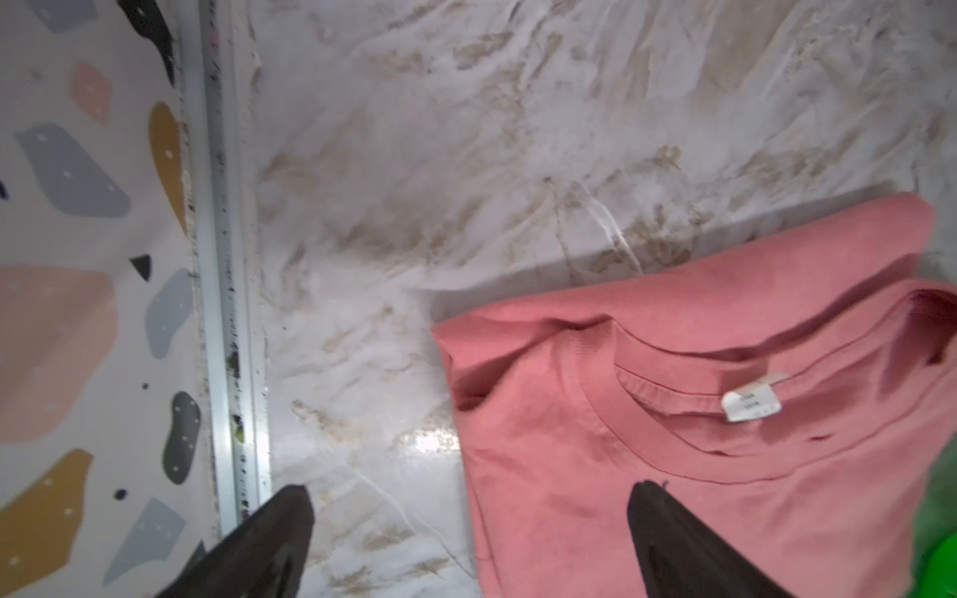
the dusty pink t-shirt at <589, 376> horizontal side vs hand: right
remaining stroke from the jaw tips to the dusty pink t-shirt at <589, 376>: 6.9 cm
